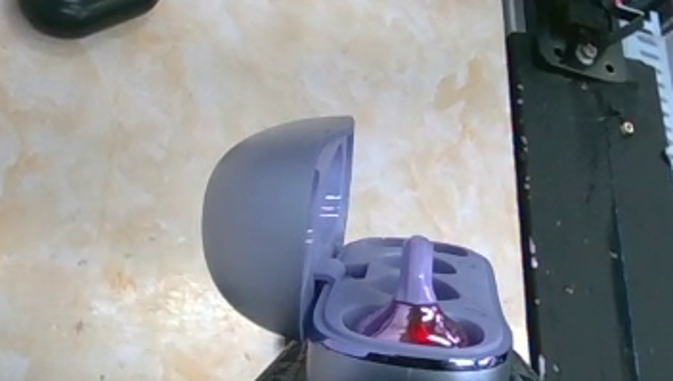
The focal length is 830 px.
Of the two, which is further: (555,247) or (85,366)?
(555,247)

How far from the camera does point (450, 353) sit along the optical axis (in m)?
0.098

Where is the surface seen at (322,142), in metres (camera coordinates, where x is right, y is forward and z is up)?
(-0.002, 0.113, 0.006)

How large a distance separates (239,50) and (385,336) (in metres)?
0.336

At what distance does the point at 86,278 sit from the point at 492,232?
0.211 m

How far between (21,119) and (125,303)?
89 millimetres

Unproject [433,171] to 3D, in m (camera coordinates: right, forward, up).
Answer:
(0.052, 0.442, 0.010)

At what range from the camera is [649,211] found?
49.3 centimetres

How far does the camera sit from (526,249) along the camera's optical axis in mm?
449

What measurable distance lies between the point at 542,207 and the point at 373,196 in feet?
0.348

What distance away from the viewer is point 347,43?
45.2 cm

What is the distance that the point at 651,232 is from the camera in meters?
0.485

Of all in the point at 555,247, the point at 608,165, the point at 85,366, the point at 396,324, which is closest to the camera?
the point at 396,324

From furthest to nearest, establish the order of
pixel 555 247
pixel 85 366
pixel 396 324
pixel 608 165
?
pixel 608 165 > pixel 555 247 > pixel 85 366 > pixel 396 324

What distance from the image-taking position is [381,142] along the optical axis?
0.436m

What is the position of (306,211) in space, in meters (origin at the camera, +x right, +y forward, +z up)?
(-0.003, 0.103, -0.003)

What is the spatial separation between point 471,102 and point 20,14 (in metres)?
0.236

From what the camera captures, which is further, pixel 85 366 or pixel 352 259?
pixel 85 366

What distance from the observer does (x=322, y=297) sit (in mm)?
108

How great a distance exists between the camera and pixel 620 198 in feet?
1.596

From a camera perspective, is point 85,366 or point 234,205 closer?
point 234,205

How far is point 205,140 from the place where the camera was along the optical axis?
15.47 inches

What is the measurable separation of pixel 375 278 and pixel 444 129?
352mm
